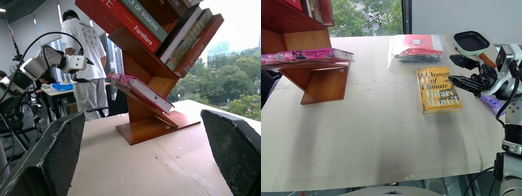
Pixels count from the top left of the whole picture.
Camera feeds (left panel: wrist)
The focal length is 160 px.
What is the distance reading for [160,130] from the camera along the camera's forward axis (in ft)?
1.846

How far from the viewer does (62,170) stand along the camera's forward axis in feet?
0.221

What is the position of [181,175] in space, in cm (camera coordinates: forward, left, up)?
(35.6, -11.9, -17.3)

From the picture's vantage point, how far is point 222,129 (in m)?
0.078

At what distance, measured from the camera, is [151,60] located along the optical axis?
499mm

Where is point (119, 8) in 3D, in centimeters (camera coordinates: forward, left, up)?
(40.0, 2.1, 22.4)

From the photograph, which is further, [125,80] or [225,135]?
[125,80]

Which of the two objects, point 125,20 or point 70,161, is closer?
point 70,161

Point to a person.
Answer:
(93, 49)

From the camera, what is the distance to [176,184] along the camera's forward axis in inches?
13.06

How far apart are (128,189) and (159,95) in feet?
0.810

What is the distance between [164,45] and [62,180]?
1.632 feet

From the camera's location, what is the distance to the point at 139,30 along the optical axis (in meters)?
0.426

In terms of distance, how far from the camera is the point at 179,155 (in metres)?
0.424

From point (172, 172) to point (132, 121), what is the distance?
328 mm

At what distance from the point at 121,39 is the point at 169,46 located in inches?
5.93

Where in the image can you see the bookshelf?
[151,122]

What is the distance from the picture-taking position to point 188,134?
522 mm

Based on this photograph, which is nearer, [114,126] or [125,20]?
[125,20]
